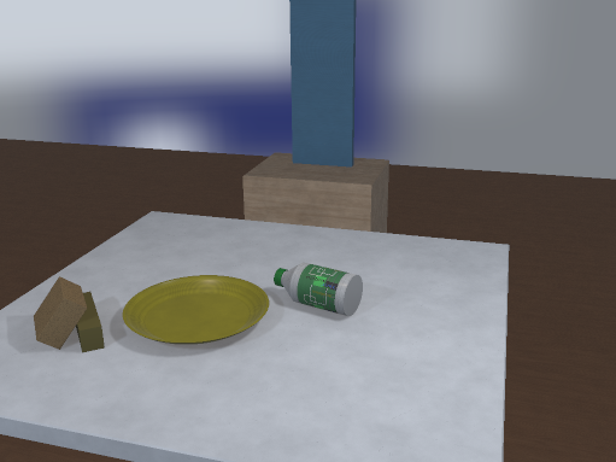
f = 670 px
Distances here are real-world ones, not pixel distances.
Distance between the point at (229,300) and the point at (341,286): 7.7 inches
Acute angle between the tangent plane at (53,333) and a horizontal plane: 90°
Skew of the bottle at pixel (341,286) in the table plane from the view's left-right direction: 31°
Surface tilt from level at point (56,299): 52°
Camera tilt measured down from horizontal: 21°
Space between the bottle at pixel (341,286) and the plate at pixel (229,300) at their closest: 1.0 inches
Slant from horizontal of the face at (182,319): 0°
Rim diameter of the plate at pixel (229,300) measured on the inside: 8.5 inches
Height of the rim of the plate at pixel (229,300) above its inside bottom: 0.7 inches
